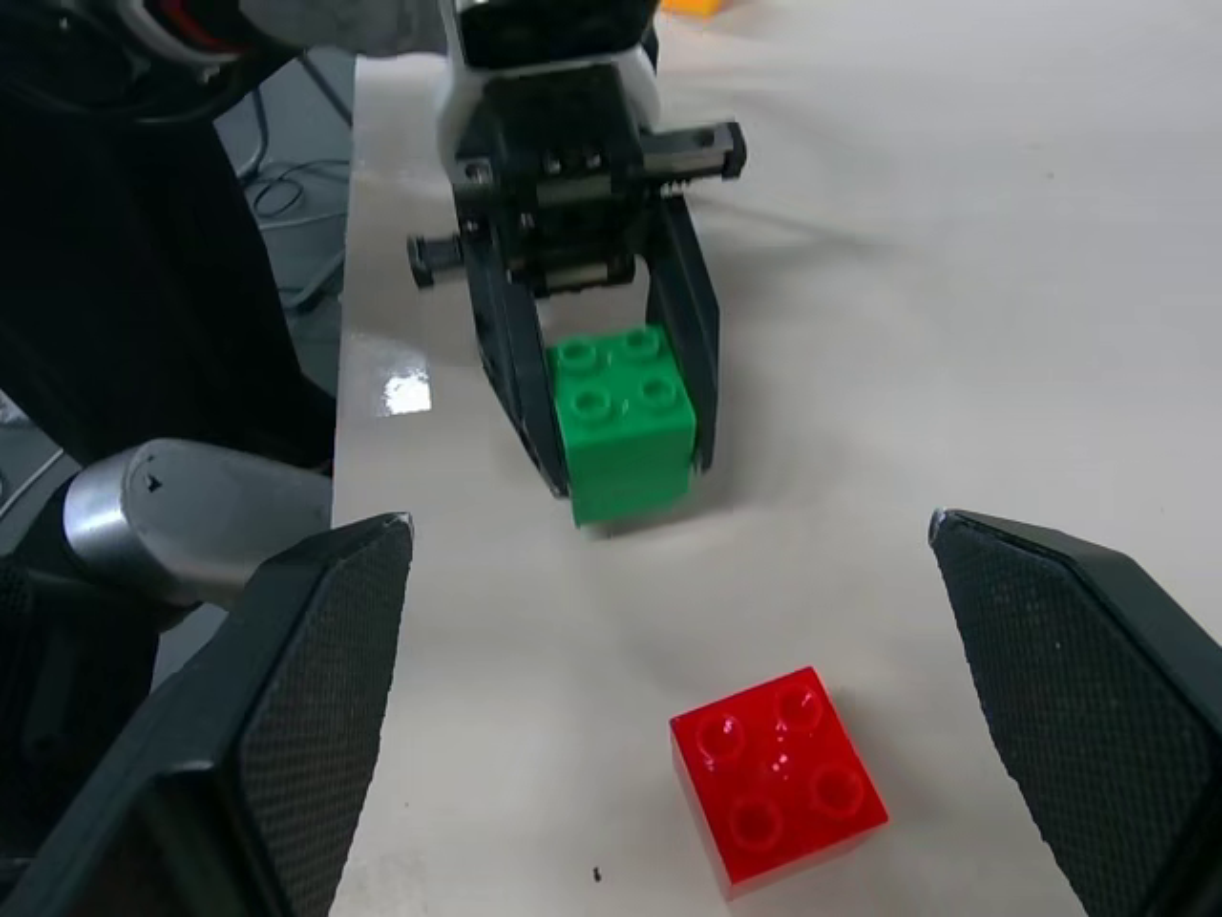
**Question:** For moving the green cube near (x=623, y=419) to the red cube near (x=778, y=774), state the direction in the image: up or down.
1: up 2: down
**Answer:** 2

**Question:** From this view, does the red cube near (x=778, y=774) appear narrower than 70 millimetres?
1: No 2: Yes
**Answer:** 2

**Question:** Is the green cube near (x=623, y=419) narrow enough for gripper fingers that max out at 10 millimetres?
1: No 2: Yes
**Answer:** 1

